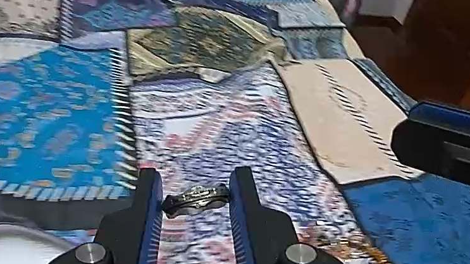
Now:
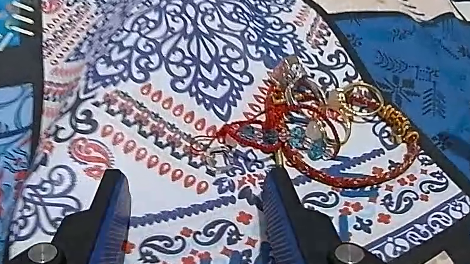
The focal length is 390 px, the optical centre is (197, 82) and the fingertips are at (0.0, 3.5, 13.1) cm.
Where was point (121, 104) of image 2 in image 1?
[217, 249]
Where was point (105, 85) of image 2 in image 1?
[206, 237]
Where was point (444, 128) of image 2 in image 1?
[410, 259]
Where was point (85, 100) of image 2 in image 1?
[192, 245]
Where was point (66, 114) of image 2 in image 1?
[180, 253]
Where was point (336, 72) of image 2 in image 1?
[342, 227]
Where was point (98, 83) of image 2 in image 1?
[200, 236]
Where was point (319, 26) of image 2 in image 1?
[333, 195]
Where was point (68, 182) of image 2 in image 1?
out of view
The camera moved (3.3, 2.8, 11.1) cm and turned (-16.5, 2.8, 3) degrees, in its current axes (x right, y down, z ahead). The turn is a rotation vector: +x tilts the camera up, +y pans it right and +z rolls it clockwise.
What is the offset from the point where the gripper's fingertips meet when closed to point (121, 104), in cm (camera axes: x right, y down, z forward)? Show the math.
Match in image 1: (217, 249)
Lens distortion: significant, but it mostly cancels in the depth
Corrected for the turn = (217, 249) rotated by (16.5, -2.8, -3) degrees = (202, 127)
Shift in x = 202 − 121 = 81 px
Pixels from centre = 202 − 197 = 5 px
Depth = (focal length × move right − pixels from centre × move ahead) / shift = (390 × 3.3 − 5 × 11.1) / 81 = (1287 − 55.5) / 81 = 1231.5 / 81 = 15.2 cm
Right of the camera = (x − centre x) × depth / focal length = (121 − 197) × 15.2 / 390 = -3.0 cm
Down from the camera = (y − centre y) × depth / focal length = (104 − 82) × 15.2 / 390 = 0.9 cm
From the fingertips = (right, down, depth) − fingertips = (-3.0, 0.9, 15.2) − (0.0, 3.5, 13.1) = (-3.0, -2.6, 2.1) cm
Between the fingers? no
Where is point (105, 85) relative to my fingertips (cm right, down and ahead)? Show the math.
Match in image 1: (206, 237)
Lens distortion: small
Corrected for the turn = (206, 237) rotated by (16.5, -2.8, -3) degrees = (192, 117)
Shift in x = 192 − 105 = 87 px
Pixels from centre = 192 − 197 = -5 px
Depth = (focal length × move right − pixels from centre × move ahead) / shift = (390 × 3.3 − (-5) × 11.1) / 87 = (1287 − (-55.5)) / 87 = 1342.5 / 87 = 15.4 cm
Right of the camera = (x − centre x) × depth / focal length = (105 − 197) × 15.4 / 390 = -3.6 cm
Down from the camera = (y − centre y) × depth / focal length = (85 − 82) × 15.4 / 390 = 0.1 cm
From the fingertips = (right, down, depth) − fingertips = (-3.6, 0.1, 15.4) − (0.0, 3.5, 13.1) = (-3.6, -3.4, 2.3) cm
Between the fingers? no
